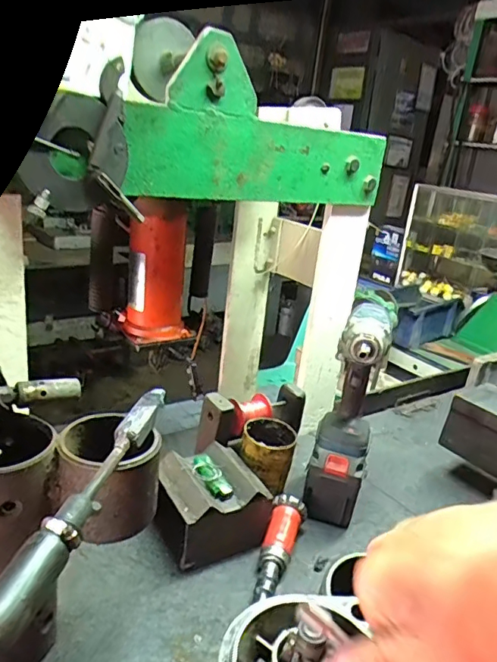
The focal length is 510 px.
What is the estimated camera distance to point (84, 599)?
563mm

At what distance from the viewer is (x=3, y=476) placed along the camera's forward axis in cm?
40.6

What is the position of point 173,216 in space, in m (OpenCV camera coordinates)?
(-0.131, -0.199, 0.886)

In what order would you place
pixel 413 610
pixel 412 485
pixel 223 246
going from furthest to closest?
1. pixel 223 246
2. pixel 412 485
3. pixel 413 610

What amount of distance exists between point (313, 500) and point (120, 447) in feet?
1.27

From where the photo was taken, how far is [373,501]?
794 millimetres

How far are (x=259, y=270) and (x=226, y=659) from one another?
1036mm

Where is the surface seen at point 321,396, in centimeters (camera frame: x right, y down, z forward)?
(16.4, 14.7, 114.6)

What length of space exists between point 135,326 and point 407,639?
2.595 feet

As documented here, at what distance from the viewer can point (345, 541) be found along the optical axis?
70.8 centimetres

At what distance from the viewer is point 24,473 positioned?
41.3cm

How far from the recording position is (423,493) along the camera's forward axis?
836 mm

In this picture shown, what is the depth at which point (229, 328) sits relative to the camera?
52.39 inches

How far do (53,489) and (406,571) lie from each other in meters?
0.32

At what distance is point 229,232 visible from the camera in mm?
1222

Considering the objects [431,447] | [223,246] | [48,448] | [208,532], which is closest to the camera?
[48,448]

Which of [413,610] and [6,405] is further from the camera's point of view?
[6,405]

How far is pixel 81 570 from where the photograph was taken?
0.60m

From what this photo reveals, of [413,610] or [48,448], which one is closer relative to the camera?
[413,610]

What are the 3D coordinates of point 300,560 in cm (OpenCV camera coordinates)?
(6.7, 29.5, 65.7)

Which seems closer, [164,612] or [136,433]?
[136,433]

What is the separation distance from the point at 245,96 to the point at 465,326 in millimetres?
1226

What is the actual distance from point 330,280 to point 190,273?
11.41 inches
